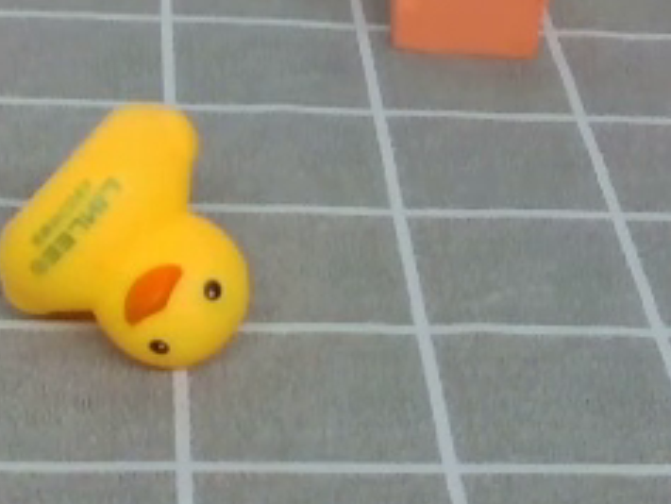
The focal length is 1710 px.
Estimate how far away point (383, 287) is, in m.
0.356
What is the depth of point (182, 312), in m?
0.312
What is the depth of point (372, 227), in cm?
37.1
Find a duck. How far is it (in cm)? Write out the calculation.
Location: (125, 247)
Edges: (54, 171), (231, 335)
Apparent size = sqrt((231 - 54)^2 + (335 - 171)^2) = 241 px
True size: about 4.4 cm
Distance from the camera = focal length * true size / apparent size = 1710 * 4.4 / 241 = 31.2 cm
